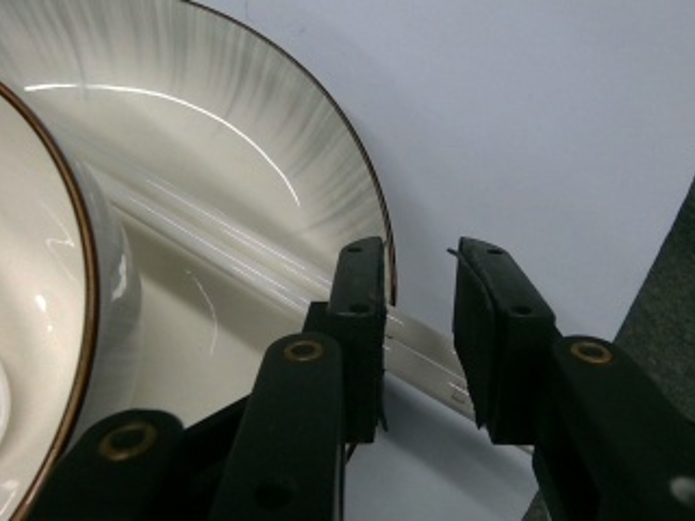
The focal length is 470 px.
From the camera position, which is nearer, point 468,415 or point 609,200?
point 468,415

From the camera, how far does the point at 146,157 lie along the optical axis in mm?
154

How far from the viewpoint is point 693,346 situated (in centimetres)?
78.7

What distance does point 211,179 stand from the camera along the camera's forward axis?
6.03 inches

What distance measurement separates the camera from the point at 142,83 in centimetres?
15.7

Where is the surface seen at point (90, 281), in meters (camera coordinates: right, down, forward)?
(-0.043, 0.003, 0.081)

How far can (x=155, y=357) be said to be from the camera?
142 millimetres

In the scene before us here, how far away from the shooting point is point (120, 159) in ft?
0.50

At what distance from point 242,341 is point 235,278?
20 mm

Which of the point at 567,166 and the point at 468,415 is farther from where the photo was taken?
the point at 567,166

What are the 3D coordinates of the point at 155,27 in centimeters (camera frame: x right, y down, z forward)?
(-5.9, -7.2, 15.0)

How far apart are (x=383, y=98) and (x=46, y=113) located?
0.363ft

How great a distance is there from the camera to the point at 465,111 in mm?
175

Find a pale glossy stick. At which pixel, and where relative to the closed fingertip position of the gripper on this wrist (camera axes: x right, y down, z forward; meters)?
[203,246], offset (-0.060, -0.011, 0.035)

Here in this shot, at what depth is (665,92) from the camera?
0.18 metres

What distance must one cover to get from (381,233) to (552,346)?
6.7 centimetres

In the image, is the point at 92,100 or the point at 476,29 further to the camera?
the point at 476,29

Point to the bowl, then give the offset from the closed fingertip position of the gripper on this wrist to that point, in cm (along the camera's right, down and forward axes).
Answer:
(18, 270), offset (-10.6, -0.4, 2.3)

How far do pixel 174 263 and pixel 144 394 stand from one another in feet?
0.13

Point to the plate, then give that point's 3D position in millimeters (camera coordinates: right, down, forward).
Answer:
(246,163), at (-32, -31, 153)
